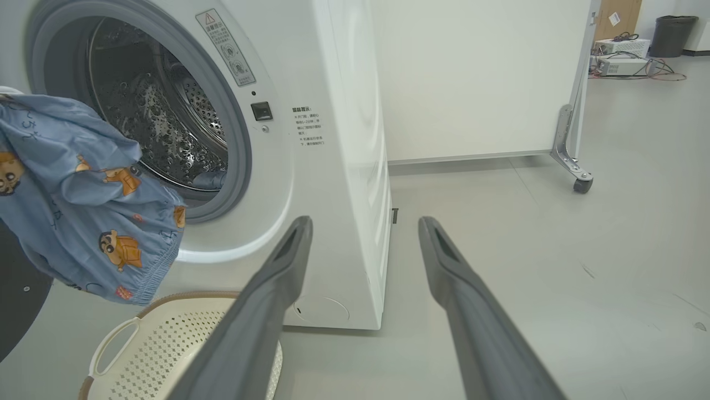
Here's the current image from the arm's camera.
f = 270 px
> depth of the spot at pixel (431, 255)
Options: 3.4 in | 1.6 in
3.4 in
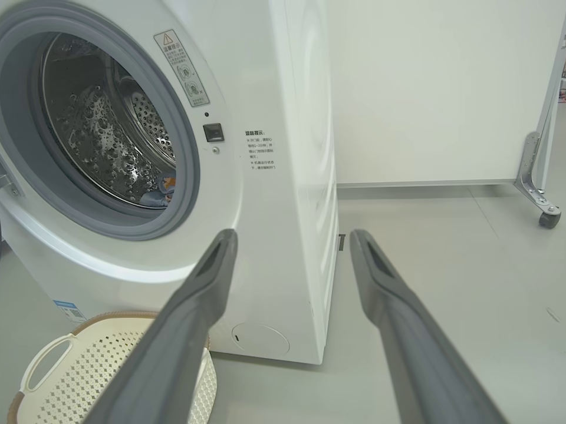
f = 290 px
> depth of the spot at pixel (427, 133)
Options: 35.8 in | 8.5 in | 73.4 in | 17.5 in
35.8 in
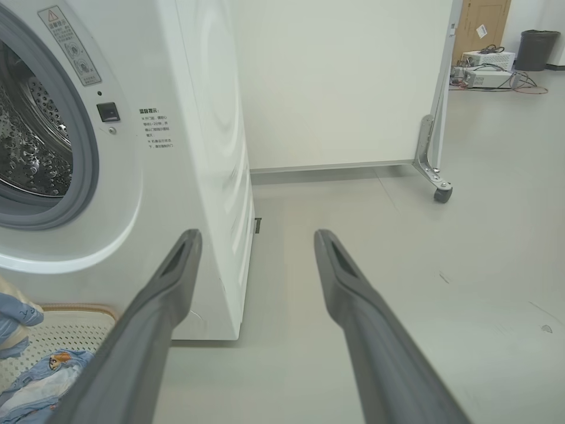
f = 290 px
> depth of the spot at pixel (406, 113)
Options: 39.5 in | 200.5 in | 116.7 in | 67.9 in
39.5 in
